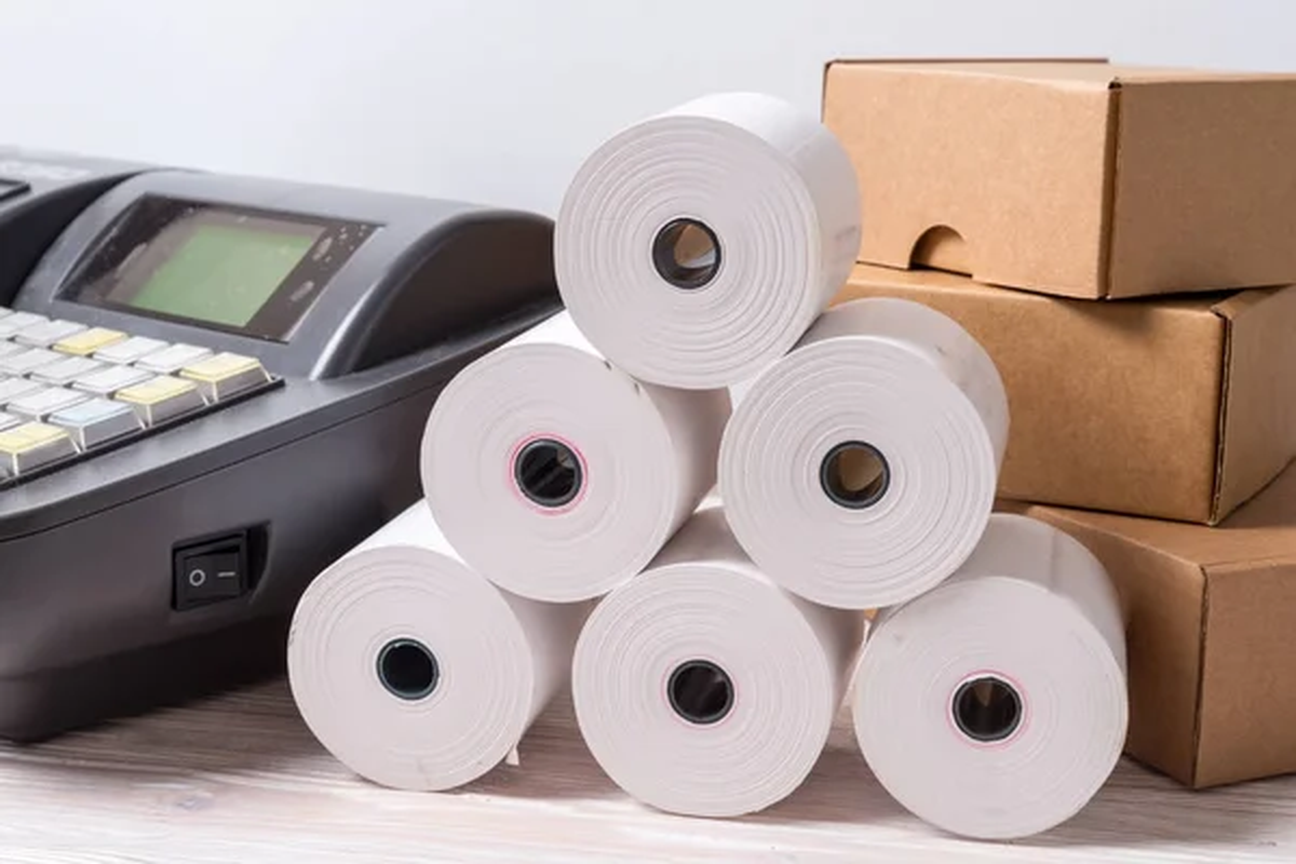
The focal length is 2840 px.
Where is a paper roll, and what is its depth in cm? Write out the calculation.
Pixel: (1001, 687)
Edge pixels: (940, 826), (1061, 532)
Apparent size = √((1061 − 940)² + (826 − 532)²) = 318 px
Physical size ≈ 6.6 cm
Distance from the camera = focal length × physical size ÷ apparent size = 2840 × 6.6 ÷ 318 = 58.9 cm
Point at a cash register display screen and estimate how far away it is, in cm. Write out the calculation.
Pixel: (214, 264)
Edge pixels: (72, 273), (379, 230)
Apparent size = √((379 − 72)² + (273 − 230)²) = 310 px
Physical size ≈ 7.6 cm
Distance from the camera = focal length × physical size ÷ apparent size = 2840 × 7.6 ÷ 310 = 69.6 cm
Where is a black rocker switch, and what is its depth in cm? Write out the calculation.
Pixel: (210, 573)
Edge pixels: (173, 597), (245, 549)
Apparent size = √((245 − 173)² + (597 − 549)²) = 87 px
Physical size ≈ 1.9 cm
Distance from the camera = focal length × physical size ÷ apparent size = 2840 × 1.9 ÷ 87 = 62.0 cm
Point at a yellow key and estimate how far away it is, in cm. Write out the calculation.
Pixel: (156, 389)
Edge pixels: (117, 396), (195, 385)
Apparent size = √((195 − 117)² + (396 − 385)²) = 79 px
Physical size ≈ 1.8 cm
Distance from the camera = focal length × physical size ÷ apparent size = 2840 × 1.8 ÷ 79 = 64.7 cm
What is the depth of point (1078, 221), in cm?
63.1
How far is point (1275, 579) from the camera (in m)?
0.611
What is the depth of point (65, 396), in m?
0.632
